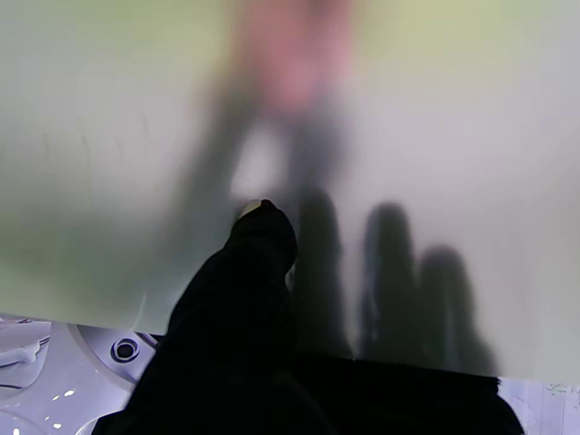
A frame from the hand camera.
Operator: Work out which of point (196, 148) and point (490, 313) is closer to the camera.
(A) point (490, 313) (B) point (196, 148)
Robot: (A) point (490, 313)
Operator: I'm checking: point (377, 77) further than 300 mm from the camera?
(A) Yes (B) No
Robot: (B) No
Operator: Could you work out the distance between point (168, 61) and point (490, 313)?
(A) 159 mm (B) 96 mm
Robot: (A) 159 mm
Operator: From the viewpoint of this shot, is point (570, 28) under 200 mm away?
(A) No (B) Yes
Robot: (B) Yes
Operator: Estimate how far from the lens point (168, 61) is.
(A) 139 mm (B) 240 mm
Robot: (A) 139 mm
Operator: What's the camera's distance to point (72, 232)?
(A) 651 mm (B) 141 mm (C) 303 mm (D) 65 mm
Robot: (B) 141 mm
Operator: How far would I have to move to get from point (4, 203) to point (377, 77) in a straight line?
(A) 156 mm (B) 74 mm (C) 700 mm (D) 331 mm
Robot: (A) 156 mm
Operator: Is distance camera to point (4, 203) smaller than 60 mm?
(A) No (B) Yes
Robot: (A) No
